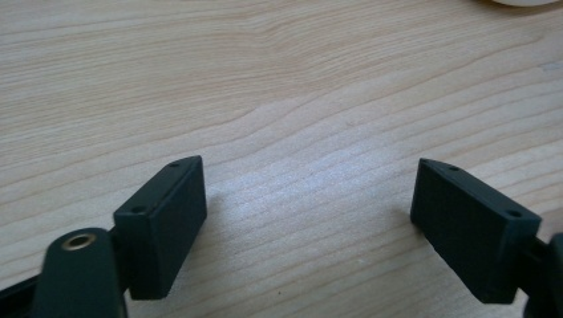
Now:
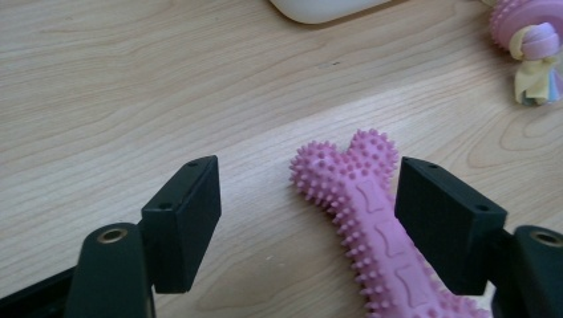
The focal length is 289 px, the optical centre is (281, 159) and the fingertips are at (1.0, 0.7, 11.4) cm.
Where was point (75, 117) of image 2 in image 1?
[198, 112]
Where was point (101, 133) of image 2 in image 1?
[237, 139]
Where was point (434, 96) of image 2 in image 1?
out of view
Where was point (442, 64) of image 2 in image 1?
out of view
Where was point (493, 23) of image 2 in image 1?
out of view
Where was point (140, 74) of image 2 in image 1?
[283, 60]
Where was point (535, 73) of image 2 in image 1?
out of view
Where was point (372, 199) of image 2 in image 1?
out of view
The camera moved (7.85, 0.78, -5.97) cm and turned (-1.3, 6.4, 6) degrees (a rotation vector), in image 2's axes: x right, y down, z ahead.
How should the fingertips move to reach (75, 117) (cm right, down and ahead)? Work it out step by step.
Match in image 1: (198, 112)
Lens distortion: small
With the camera's turn undone = (198, 112) rotated by (1.3, -6.4, -6) degrees = (156, 114)
Disparity in x = 156 - 75 = 81 px
Pixels from centre = 156 - 281 = -125 px
Depth = (focal length * move right - pixels from centre * move ahead) / disparity = (289 * 7.85 - (-125) * (-5.97)) / 81 = (2268.65 - 746.25) / 81 = 1522.4 / 81 = 18.8 cm
Right of the camera ~ -13.6 cm
Down from the camera ~ -2.8 cm
From the fingertips = (right, down, depth) - fingertips = (-13.6, -2.8, 18.8) - (1.0, 0.7, 11.4) = (-14.6, -3.5, 7.4) cm
Between the fingers? no
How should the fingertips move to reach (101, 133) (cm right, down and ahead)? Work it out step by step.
Match in image 1: (237, 139)
Lens distortion: small
With the camera's turn undone = (237, 139) rotated by (1.3, -6.4, -6) degrees = (201, 138)
Disparity in x = 201 - 101 = 100 px
Pixels from centre = 201 - 281 = -80 px
Depth = (focal length * move right - pixels from centre * move ahead) / disparity = (289 * 7.85 - (-80) * (-5.97)) / 100 = (2268.65 - 477.6) / 100 = 1791.05 / 100 = 17.9 cm
Right of the camera ~ -11.3 cm
Down from the camera ~ -1.6 cm
From the fingertips = (right, down, depth) - fingertips = (-11.3, -1.6, 17.9) - (1.0, 0.7, 11.4) = (-12.3, -2.3, 6.5) cm
Between the fingers? no
